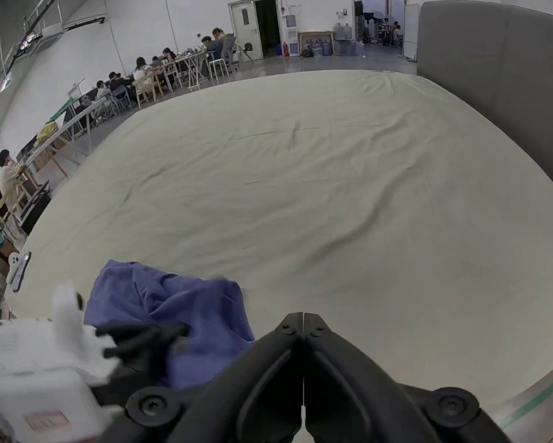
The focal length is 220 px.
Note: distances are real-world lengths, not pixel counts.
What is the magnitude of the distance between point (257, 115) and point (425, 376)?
2.426 ft

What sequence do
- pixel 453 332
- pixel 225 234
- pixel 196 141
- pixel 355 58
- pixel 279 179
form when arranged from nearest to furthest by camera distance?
pixel 453 332
pixel 225 234
pixel 279 179
pixel 196 141
pixel 355 58

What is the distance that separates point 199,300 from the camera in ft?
0.806

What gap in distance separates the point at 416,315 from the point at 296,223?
210 mm

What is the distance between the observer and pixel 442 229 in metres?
0.266

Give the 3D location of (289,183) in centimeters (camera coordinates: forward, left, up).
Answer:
(39.0, -2.3, 6.9)

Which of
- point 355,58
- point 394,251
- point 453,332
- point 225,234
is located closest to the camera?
point 453,332

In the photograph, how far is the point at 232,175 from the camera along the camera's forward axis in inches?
17.32

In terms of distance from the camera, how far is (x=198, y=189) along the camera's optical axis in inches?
16.86

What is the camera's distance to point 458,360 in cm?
15.1

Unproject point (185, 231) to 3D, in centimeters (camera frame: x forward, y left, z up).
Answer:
(35.8, 15.8, -1.6)

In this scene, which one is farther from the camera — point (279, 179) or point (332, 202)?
point (279, 179)

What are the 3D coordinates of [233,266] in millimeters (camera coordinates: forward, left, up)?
(296, 61, -61)

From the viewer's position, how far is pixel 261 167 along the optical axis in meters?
0.440

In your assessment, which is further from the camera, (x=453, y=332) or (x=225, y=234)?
(x=225, y=234)

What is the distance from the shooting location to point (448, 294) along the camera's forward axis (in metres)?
0.205

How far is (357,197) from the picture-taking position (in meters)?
0.339

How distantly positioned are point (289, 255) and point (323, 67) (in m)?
4.846

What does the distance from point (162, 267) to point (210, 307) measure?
133 mm

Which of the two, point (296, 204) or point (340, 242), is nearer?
point (340, 242)

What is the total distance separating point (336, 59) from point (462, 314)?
6.003m

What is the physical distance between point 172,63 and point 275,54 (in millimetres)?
3425

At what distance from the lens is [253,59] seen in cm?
551.4
